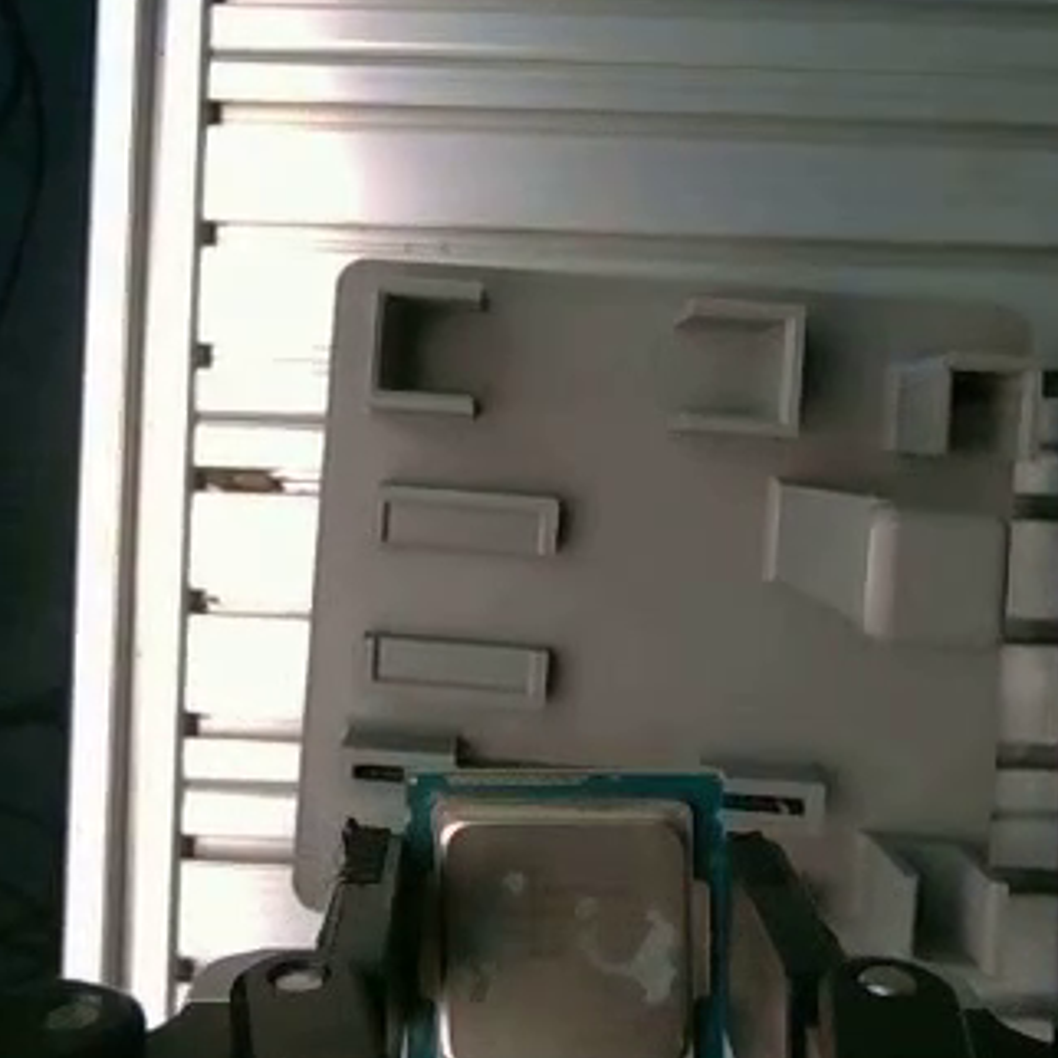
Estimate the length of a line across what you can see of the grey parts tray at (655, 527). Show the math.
Real span ≈ 23.4 cm
Opposite edges: (316, 582), (1047, 624)
Span in the image = √((1047 - 316)² + (624 - 582)²) = 732 px
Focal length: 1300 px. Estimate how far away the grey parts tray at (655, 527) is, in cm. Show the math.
Depth = focal length × real span / span in the image = 1300 × 23.4 / 732 = 41.6 cm
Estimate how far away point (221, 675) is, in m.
0.421
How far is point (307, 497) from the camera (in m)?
0.421
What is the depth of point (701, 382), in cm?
41.1
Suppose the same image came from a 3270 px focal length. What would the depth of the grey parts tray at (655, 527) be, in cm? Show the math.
Depth = focal length × real span / span in the image = 3270 × 23.4 / 732 = 104.5 cm
